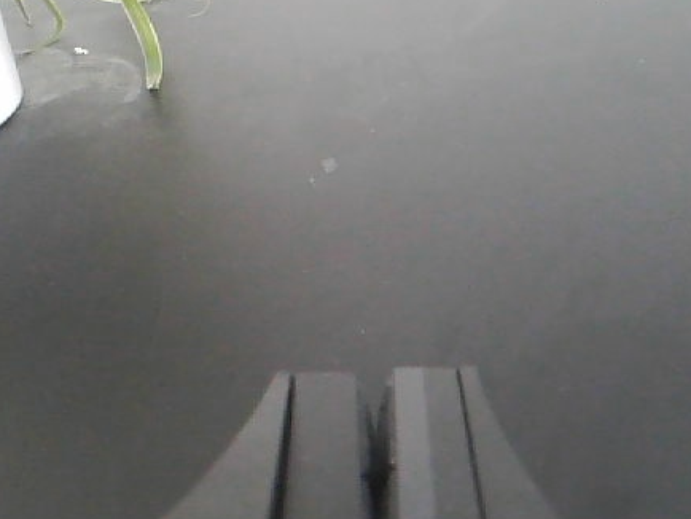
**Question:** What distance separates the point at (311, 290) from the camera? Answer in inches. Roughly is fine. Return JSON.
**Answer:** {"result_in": 14}

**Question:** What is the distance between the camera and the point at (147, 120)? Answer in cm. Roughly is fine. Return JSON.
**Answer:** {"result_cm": 51}

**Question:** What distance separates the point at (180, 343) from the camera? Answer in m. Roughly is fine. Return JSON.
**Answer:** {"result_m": 0.34}

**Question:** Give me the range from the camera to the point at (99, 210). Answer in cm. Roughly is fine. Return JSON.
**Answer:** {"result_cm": 43}

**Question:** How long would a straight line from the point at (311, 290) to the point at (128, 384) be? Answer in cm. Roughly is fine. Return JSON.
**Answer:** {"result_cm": 8}

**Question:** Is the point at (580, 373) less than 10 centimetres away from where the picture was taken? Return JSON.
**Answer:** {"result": false}

